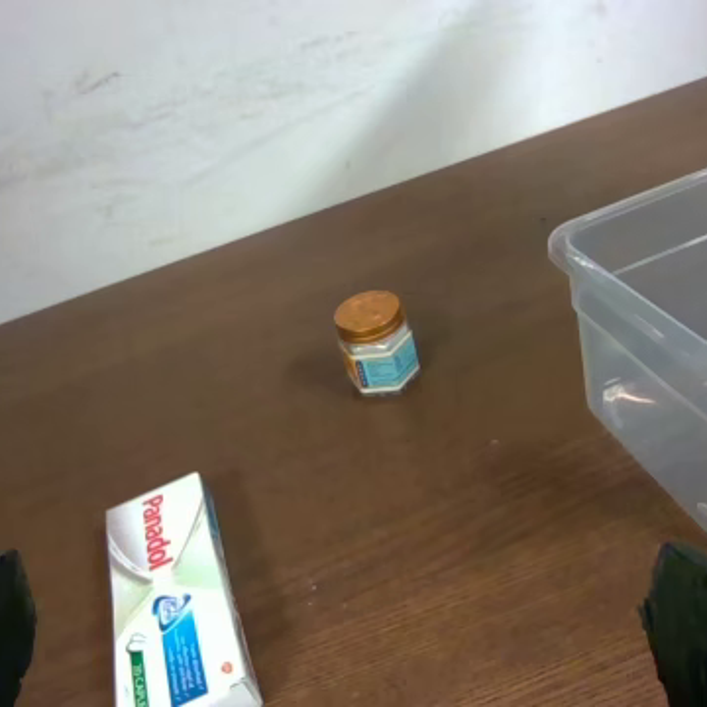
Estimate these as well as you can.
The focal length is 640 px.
Is the gold lid slimmer than 7 cm? Yes or no?
Answer:
Yes.
Which way, closer to the camera or farther from it, must the small white carton at (183, 666) be carried to arrive at the gold lid?
Answer:
Farther.
On screen, is the small white carton at (183, 666) positioned down or up compared with the gold lid?
Answer:
Down.
To end up at the gold lid, should the small white carton at (183, 666) be nudged left or right?
Answer:
Right.
